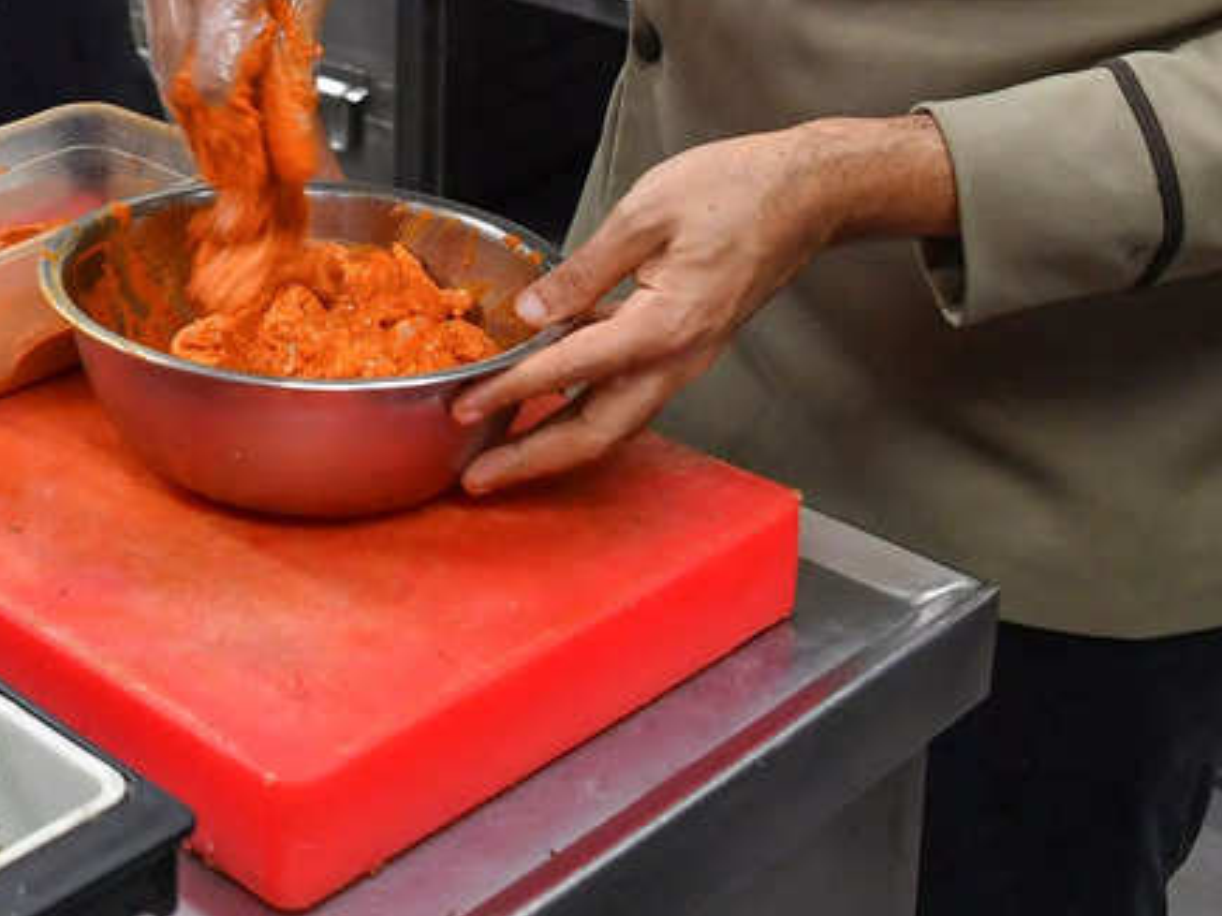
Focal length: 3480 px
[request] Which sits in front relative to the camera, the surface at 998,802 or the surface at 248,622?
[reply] the surface at 248,622
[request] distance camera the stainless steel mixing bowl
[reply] roughly 156cm
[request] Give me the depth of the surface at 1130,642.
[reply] roughly 188cm
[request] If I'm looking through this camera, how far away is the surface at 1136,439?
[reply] roughly 183cm
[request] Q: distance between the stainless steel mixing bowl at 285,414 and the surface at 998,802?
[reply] roughly 58cm
